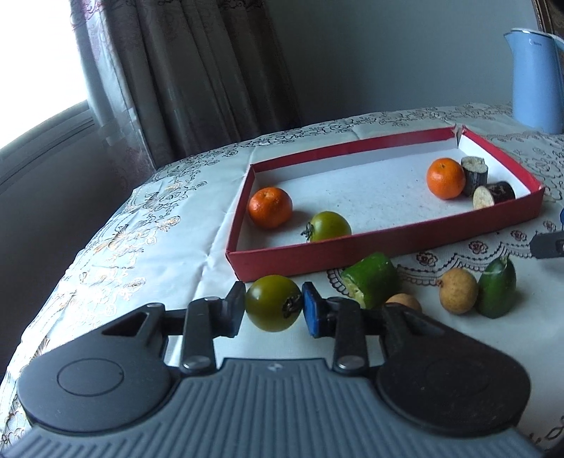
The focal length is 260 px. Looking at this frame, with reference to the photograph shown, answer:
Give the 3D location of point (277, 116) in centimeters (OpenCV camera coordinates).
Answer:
(1.4, -51.0, 117.3)

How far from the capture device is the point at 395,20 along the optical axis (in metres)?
0.781

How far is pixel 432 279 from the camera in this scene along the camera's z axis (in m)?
0.167

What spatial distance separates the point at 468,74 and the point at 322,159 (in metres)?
1.045

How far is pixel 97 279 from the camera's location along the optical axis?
27.9cm

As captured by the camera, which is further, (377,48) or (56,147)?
(377,48)

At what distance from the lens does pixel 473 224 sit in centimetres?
17.1

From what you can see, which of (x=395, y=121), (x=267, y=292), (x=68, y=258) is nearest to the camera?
(x=267, y=292)

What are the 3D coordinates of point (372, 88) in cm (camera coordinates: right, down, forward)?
(44.1, -61.3, 102.4)

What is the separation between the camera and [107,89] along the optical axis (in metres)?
0.552

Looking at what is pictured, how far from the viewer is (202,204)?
37.2 centimetres

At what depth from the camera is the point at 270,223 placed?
0.846 ft

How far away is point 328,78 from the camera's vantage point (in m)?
1.084

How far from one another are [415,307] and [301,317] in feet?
0.254

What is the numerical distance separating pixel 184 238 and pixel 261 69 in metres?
1.003

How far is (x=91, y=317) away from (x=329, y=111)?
125.5cm

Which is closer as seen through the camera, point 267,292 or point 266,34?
point 267,292

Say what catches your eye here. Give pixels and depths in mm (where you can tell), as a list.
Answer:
- red tray (384, 243): 183 mm
- green tomato (273, 303): 129 mm
- cut green chunk (370, 282): 153 mm
- green fruit (497, 287)
